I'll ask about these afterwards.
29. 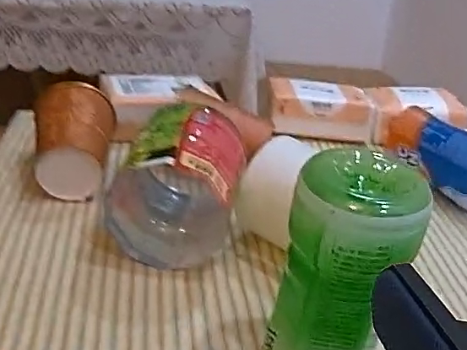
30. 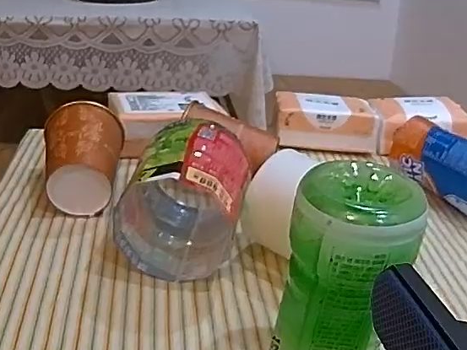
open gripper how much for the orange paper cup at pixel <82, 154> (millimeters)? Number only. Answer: 61
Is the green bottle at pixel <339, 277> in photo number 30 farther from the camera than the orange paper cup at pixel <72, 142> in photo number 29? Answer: No
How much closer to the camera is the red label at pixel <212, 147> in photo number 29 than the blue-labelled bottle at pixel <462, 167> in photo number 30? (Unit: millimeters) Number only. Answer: 73
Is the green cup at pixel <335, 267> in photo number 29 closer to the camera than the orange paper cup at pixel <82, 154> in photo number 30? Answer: Yes
